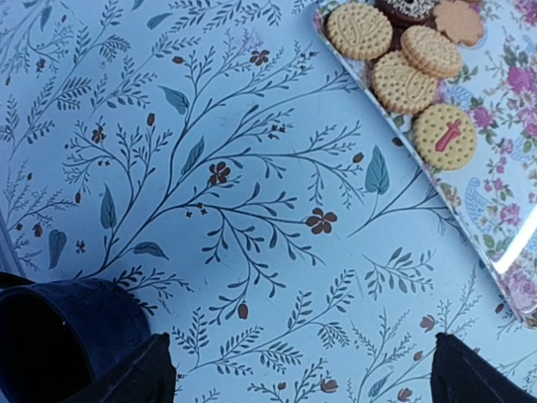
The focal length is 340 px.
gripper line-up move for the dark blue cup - 6.2 in left; 2.8 in down
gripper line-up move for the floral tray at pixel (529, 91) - 7.4 in right; 2.3 in up
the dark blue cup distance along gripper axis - 1.8 in
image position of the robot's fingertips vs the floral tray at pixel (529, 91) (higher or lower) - lower
